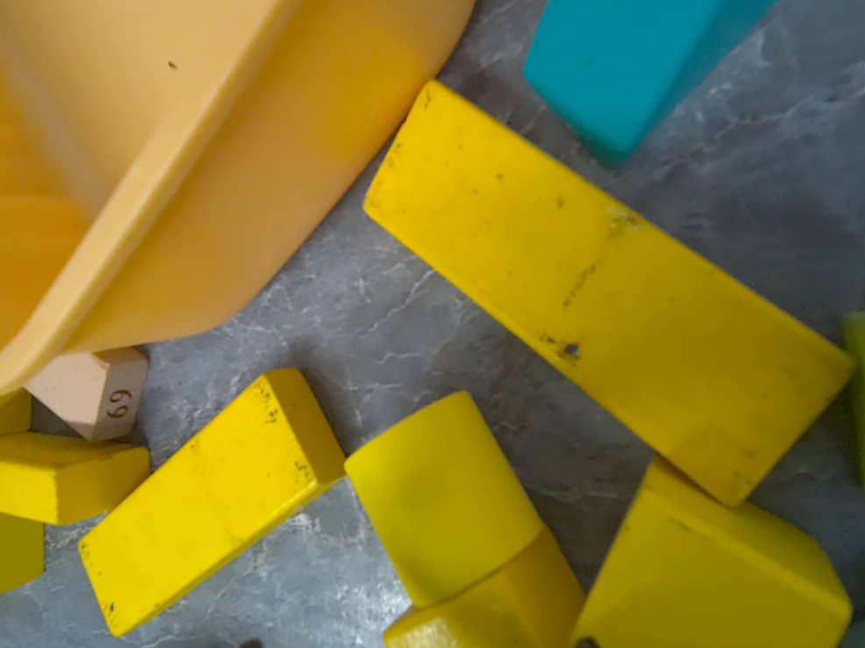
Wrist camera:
Sliding the yellow bar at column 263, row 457 straight sideways out of the frame, which way is the shorter trip, right or left?
left
In an unaltered print of this photo, which half, left or right, should you tell a friend to check for the yellow bar?
left
